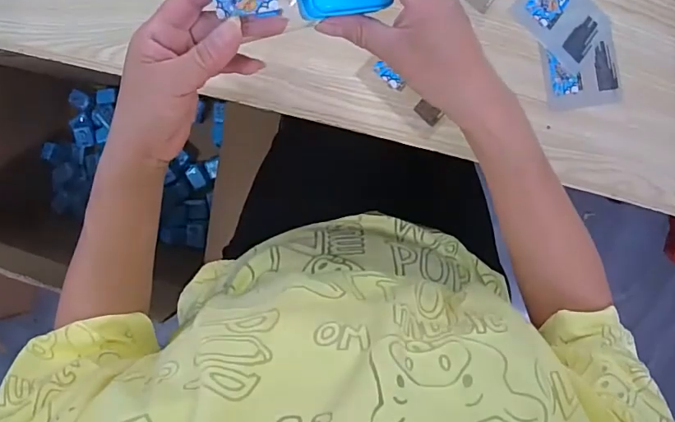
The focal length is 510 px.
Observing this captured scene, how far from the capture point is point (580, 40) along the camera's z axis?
1.334 ft

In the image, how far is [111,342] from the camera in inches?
13.96

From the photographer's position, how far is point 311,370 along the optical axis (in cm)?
27.5

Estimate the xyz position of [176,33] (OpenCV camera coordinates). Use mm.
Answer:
(-100, -112, 292)

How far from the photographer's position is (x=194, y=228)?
1050 millimetres

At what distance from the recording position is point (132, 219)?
0.343 meters

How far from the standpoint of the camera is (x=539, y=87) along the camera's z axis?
1.353ft

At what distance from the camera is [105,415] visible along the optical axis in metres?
0.228

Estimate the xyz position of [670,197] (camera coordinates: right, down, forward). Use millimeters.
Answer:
(329, 0, 418)

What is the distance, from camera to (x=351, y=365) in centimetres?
28.6

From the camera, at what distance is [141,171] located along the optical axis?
32.3 cm

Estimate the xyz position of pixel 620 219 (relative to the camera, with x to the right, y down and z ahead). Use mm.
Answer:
(719, 45, 1135)
